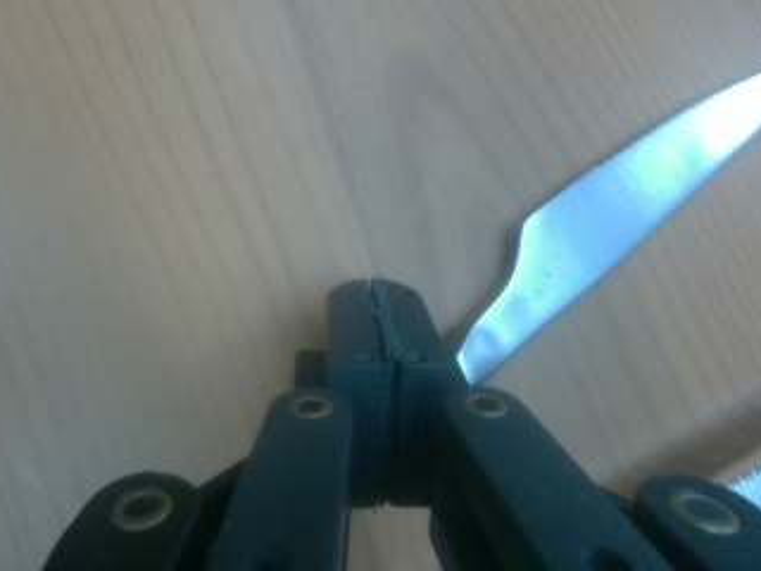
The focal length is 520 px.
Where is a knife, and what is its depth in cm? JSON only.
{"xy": [640, 179], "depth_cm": 13.0}
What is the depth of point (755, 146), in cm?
13.6
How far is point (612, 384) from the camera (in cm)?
12.6
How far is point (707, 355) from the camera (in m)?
0.130
